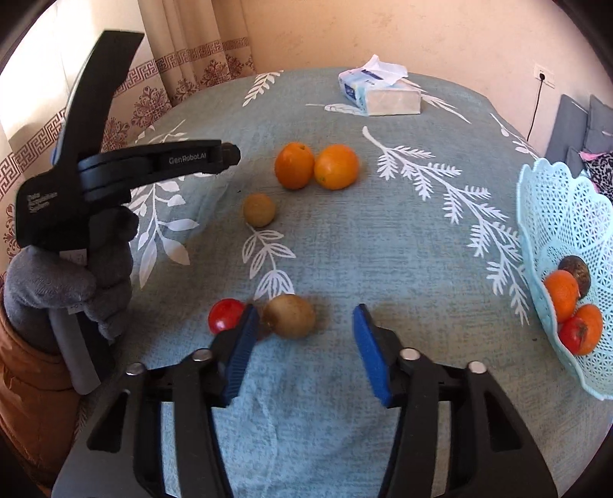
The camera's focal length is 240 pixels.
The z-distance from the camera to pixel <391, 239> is 16.3cm.
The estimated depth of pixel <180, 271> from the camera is 17.0cm.
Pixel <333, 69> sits 40.0cm from the camera.
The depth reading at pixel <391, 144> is 23.5cm.
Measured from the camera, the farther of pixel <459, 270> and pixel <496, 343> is pixel <459, 270>.
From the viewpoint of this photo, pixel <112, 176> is 7.0cm away.
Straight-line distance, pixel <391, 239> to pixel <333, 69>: 45.6cm.
